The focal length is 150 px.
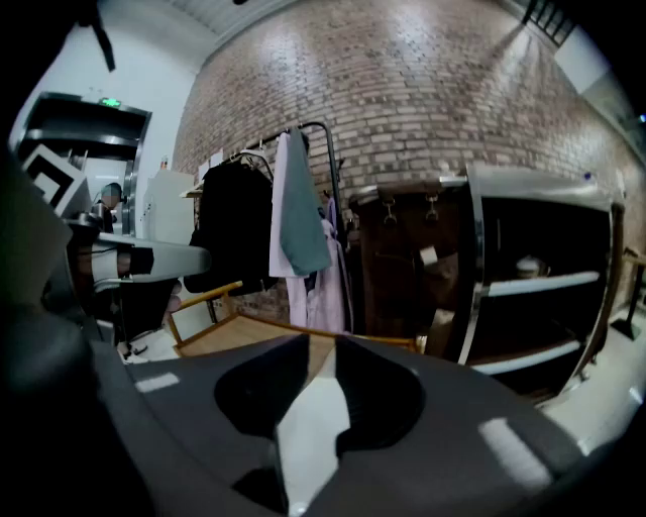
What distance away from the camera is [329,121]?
0.746 m

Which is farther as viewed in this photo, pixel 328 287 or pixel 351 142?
pixel 351 142

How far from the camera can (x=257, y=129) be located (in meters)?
0.920

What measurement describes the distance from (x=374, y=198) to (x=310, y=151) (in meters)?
0.705

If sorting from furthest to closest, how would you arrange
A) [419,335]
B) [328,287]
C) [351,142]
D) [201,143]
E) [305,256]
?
[201,143], [351,142], [328,287], [305,256], [419,335]

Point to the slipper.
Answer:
[315,415]

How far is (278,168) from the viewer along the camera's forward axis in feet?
1.412

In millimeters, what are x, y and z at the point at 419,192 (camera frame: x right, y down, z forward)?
(218, -151, 301)

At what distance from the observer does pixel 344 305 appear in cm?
52.0

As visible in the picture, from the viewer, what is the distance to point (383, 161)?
0.693 meters

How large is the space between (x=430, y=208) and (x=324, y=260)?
0.298 m

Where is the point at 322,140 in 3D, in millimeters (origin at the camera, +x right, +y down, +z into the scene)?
(-11, -704, 783)

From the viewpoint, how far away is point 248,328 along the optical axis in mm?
463

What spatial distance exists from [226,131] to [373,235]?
1665 millimetres

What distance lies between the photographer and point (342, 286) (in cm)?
52.1

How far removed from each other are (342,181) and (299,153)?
43.8 cm

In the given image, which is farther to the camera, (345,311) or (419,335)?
(345,311)

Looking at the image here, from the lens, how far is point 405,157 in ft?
2.133
